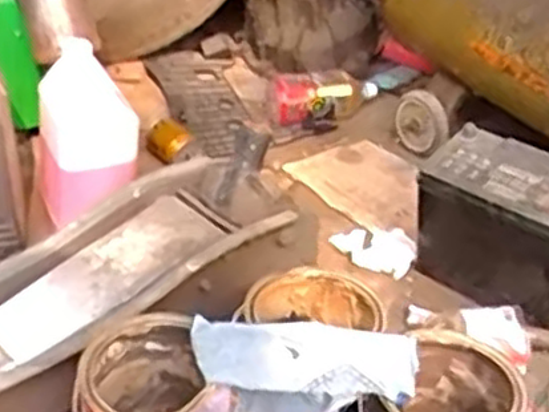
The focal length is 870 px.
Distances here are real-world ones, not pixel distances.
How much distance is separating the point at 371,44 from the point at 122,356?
1.090 meters

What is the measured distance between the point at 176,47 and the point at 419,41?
620 millimetres

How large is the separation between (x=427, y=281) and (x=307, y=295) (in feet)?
1.007

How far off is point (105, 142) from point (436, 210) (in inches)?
18.78

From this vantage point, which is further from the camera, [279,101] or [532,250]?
[279,101]

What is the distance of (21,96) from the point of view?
4.816 ft

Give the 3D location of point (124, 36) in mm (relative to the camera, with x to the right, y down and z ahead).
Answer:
(-312, -352, 1803)

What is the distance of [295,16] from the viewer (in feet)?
5.822

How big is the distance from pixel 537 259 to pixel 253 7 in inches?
36.38

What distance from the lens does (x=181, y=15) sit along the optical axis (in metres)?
1.789

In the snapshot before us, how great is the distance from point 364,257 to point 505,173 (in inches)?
11.00

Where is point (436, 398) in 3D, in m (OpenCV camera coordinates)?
(0.187, 0.222, 0.998)

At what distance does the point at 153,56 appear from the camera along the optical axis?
70.85 inches

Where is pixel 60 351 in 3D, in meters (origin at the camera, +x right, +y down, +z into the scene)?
(-0.248, 0.169, 0.994)

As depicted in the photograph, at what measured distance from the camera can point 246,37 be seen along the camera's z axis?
1881mm

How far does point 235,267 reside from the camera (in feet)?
3.621

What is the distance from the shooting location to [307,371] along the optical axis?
34.14 inches

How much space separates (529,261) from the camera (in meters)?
1.114

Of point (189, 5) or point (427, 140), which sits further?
point (189, 5)

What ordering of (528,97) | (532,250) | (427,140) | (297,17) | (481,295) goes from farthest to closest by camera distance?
1. (297,17)
2. (427,140)
3. (528,97)
4. (481,295)
5. (532,250)

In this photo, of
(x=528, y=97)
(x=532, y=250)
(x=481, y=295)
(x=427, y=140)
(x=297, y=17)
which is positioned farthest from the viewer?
(x=297, y=17)

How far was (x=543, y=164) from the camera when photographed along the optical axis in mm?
1157

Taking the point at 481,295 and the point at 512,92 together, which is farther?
the point at 512,92
